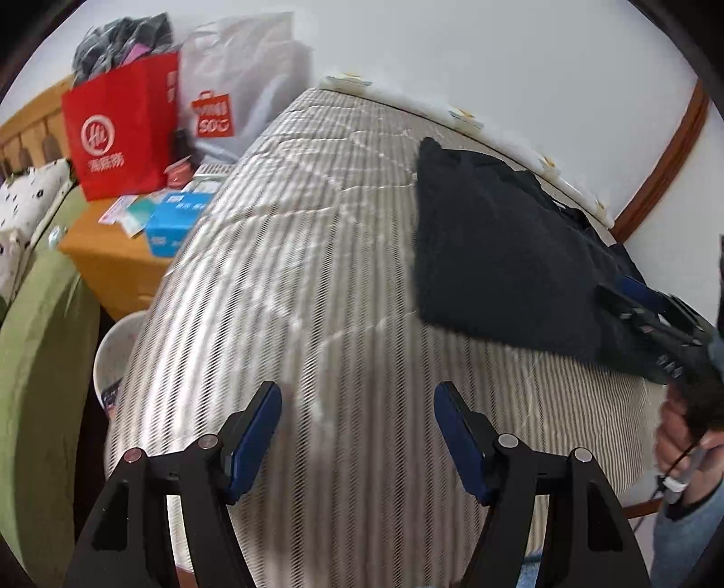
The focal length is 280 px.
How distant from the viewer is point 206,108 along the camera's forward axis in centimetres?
28.9

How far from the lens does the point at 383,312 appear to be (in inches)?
5.58

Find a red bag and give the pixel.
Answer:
(123, 135)

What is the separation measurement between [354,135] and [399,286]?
0.207 metres

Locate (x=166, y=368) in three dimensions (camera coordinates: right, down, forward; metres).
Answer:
(-0.080, 0.025, 0.097)

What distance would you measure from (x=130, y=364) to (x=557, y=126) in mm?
705

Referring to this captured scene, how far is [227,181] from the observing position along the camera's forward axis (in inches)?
6.69

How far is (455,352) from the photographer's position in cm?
14.1

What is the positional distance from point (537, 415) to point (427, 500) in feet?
0.282

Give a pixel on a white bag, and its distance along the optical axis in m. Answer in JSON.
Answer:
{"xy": [240, 86], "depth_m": 0.276}

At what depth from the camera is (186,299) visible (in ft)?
0.379

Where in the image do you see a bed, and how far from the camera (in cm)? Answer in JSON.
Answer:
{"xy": [289, 253], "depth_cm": 14.6}

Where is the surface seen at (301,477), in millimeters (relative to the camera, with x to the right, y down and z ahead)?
(-20, 63, 91)

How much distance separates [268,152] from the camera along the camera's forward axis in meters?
0.202

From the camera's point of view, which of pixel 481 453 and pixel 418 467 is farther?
pixel 418 467

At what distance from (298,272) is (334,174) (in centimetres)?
10.9

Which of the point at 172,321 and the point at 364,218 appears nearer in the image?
the point at 172,321

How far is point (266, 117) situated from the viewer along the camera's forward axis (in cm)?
34.0

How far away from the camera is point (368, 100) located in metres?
0.360

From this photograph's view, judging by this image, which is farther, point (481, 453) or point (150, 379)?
point (150, 379)
